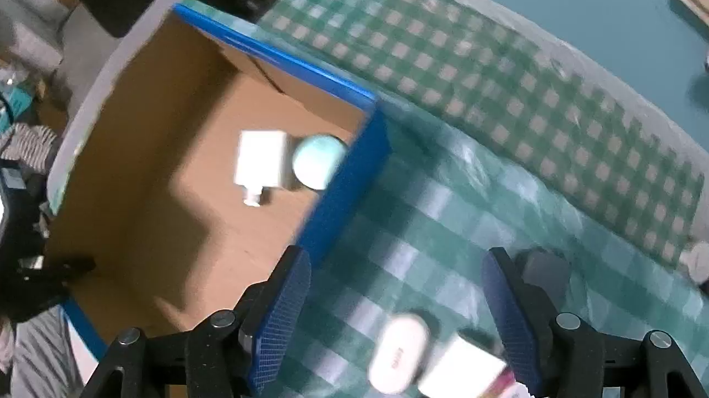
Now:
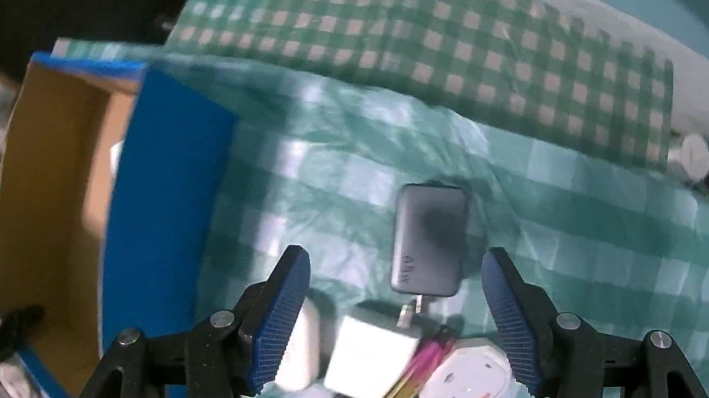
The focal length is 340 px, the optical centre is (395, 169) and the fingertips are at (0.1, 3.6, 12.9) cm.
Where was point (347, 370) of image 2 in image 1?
[437, 381]
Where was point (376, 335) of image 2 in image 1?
[467, 356]
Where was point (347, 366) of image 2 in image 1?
[439, 378]
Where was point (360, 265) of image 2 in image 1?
[471, 298]
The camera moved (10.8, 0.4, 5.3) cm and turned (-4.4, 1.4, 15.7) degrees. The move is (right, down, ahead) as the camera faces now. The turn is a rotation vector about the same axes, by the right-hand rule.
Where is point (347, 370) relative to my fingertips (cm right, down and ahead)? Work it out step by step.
Match in image 1: (437, 381)
Lens distortion: too large to triangulate
Depth ≈ 19.3 cm
Right of the camera ≈ -3.2 cm
Down from the camera ≈ 13.2 cm
From the fingertips = (right, down, depth) − fingertips = (-3.2, 13.2, 19.3) − (0.1, 3.6, 12.9) = (-3.3, 9.6, 6.4) cm
Between the fingers? no
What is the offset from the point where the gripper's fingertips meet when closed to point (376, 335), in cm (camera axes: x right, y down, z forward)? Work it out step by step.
Match in image 1: (467, 356)
Lens distortion: too large to triangulate
Depth ≈ 19.4 cm
Right of the camera ≈ -1.2 cm
Down from the camera ≈ 10.4 cm
From the fingertips = (right, down, depth) − fingertips = (-1.2, 10.4, 19.4) − (0.1, 3.6, 12.9) = (-1.3, 6.8, 6.5) cm
Between the fingers? no
